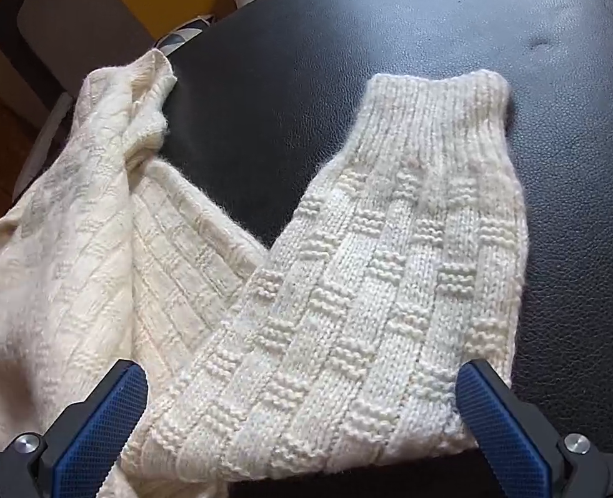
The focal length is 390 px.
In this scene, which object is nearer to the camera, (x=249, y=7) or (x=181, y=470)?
(x=181, y=470)

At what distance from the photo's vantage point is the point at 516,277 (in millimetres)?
126

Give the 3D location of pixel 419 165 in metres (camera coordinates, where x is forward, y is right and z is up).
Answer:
(0.171, 0.052, 0.039)

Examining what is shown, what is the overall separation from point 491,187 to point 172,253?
17.8cm

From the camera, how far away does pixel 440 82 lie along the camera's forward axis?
189mm

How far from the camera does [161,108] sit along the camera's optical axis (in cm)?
38.6

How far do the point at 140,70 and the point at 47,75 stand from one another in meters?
0.989

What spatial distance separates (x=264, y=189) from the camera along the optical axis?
23.4cm

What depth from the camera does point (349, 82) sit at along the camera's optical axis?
0.240 meters

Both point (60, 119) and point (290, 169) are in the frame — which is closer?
point (290, 169)

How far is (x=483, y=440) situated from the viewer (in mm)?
87

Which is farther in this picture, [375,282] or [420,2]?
[420,2]

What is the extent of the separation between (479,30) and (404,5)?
7.9cm

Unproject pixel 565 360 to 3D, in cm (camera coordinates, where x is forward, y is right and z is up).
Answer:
(11.3, 9.4, -4.1)

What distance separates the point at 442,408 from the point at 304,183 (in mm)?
145

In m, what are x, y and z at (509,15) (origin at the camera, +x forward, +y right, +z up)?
(0.197, 0.136, 0.155)

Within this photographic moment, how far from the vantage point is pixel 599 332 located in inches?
4.34

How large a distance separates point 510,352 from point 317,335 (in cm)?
7.1

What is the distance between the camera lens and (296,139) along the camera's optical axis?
240 millimetres

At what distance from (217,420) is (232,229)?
112mm

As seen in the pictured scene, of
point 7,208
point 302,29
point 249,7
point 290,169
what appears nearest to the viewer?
point 290,169

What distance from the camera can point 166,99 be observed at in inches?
15.43

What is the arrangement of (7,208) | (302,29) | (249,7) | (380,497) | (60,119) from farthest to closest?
(7,208) → (60,119) → (249,7) → (302,29) → (380,497)
